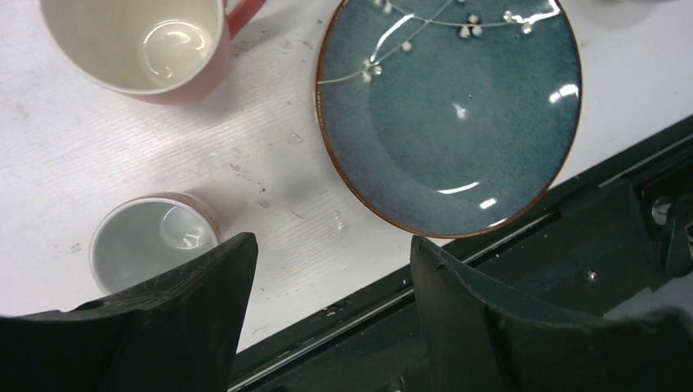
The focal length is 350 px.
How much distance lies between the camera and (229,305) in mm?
116

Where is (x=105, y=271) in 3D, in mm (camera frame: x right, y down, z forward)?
(-132, 39, 194)

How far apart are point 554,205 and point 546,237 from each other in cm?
3.4

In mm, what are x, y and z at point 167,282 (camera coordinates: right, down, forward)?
(-46, 21, 90)

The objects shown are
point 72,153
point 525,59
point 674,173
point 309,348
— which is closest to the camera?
point 72,153

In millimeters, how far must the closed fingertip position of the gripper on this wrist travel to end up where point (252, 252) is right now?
33

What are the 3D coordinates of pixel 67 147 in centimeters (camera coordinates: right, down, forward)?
(-20.3, -3.9, 25.6)

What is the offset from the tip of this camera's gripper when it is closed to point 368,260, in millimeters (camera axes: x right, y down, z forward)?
(27, 37, 172)

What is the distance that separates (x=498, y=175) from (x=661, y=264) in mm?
273

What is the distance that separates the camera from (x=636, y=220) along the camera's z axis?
1.250 ft

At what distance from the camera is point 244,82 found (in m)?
0.28

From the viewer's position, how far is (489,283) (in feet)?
0.30

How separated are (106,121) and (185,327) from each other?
240 mm

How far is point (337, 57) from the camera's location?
0.791 ft

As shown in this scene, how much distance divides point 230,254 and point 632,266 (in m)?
0.45

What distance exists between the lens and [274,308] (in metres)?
0.31

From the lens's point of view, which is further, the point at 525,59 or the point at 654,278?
the point at 654,278

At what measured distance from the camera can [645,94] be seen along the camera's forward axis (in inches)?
14.30

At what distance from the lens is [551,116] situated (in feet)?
0.94

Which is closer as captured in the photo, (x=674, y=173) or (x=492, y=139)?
(x=492, y=139)

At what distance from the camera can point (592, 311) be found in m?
0.38

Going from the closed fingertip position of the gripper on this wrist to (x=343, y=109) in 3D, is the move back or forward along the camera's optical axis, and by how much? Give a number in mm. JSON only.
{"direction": "forward", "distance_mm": 101}

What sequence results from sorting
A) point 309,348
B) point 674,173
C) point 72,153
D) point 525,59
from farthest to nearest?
1. point 674,173
2. point 309,348
3. point 525,59
4. point 72,153

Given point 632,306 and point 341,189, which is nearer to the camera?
point 341,189

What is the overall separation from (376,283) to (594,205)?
24.9cm

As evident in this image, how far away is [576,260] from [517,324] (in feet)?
1.26

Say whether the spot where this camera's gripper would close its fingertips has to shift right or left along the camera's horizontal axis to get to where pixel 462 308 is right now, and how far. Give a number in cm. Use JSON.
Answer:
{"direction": "right", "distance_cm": 3.3}
